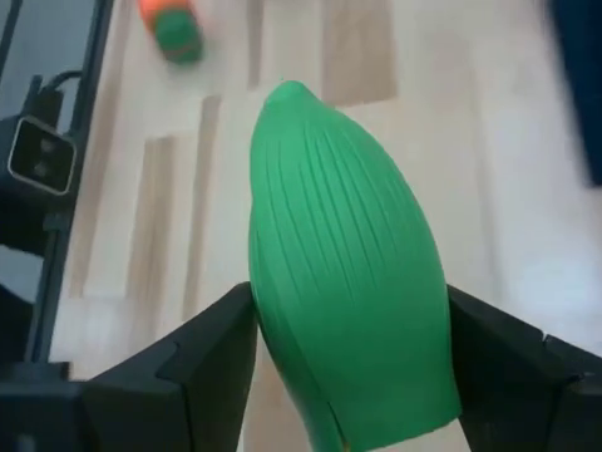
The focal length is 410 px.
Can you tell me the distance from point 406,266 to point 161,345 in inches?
1.93

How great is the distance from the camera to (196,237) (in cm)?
25.8

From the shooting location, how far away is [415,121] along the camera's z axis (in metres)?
0.237

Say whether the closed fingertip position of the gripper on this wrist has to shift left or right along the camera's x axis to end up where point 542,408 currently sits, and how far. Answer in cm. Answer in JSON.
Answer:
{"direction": "right", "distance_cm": 2.5}

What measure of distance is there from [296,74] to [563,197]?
17.5 centimetres

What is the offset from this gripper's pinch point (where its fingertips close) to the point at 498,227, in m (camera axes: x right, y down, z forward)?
(0.089, -0.018, 0.097)

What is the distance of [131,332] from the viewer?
252 millimetres

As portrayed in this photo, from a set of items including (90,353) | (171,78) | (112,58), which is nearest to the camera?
(90,353)

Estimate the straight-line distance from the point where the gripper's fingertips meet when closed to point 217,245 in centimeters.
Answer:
15.6

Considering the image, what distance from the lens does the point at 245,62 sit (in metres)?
0.289

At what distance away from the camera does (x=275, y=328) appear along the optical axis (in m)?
0.087

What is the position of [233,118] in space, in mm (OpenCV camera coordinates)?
(-45, -73, 277)

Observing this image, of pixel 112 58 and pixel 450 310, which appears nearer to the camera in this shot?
pixel 450 310

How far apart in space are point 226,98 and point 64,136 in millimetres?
120

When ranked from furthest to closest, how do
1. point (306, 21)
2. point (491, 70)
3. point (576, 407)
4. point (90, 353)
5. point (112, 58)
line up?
point (112, 58)
point (306, 21)
point (90, 353)
point (491, 70)
point (576, 407)

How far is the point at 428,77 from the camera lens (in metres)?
0.242

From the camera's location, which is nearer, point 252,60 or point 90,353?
point 90,353

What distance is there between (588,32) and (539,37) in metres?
0.023

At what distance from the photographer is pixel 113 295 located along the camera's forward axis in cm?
26.4

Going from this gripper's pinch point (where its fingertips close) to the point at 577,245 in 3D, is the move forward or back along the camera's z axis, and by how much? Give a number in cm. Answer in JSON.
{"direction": "forward", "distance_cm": 8.4}

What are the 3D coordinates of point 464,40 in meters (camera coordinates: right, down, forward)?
(0.098, -0.111, 0.243)

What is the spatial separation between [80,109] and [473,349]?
0.342 m

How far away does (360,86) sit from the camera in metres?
0.255

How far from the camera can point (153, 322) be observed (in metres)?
0.250

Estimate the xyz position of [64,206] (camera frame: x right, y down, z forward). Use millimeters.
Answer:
(-170, -14, 292)

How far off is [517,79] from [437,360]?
0.202m

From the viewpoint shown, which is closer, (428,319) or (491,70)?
(428,319)
